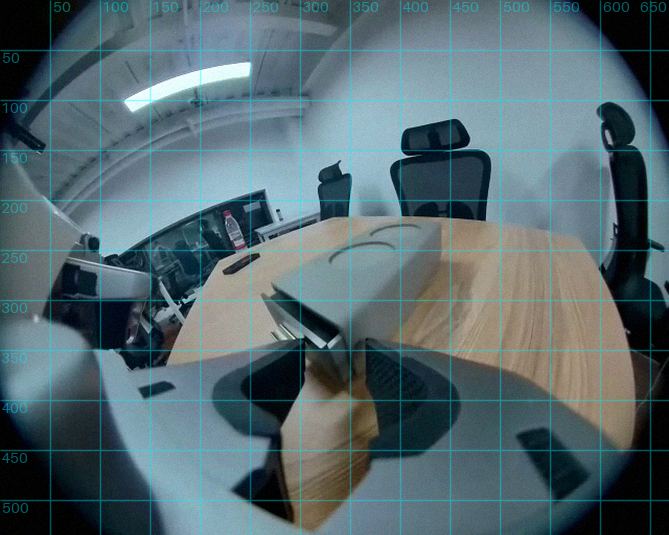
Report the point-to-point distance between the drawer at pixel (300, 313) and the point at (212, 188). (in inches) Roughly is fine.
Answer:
117
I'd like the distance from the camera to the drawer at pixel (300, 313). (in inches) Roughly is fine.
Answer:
5
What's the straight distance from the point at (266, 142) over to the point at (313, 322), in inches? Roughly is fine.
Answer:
124
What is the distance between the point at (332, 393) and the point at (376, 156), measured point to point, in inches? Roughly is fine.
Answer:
71
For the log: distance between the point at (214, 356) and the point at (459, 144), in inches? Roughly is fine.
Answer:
45
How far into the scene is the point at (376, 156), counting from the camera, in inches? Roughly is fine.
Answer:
54
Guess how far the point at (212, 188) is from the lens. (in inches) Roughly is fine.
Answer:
79
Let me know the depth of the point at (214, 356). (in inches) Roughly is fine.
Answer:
6
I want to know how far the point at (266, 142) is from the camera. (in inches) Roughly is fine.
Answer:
85
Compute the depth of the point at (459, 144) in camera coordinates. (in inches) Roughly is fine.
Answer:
22
